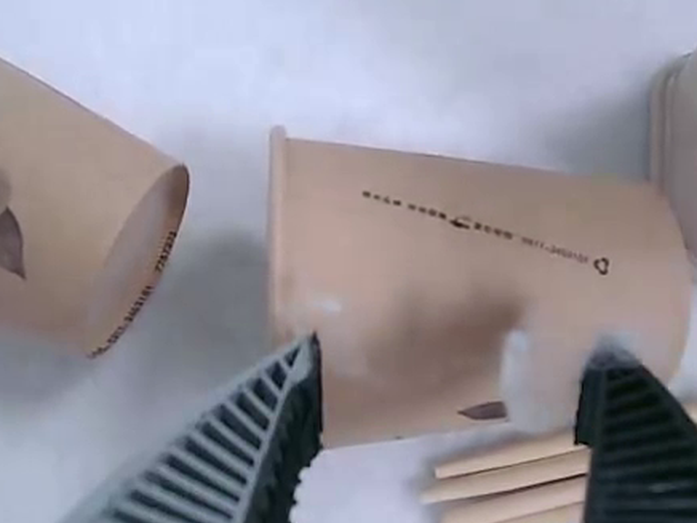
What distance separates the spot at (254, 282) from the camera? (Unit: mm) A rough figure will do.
about 202 mm
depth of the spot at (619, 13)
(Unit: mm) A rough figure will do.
about 217 mm
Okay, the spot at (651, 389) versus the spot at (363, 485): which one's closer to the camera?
the spot at (651, 389)
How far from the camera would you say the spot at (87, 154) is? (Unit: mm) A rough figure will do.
about 156 mm
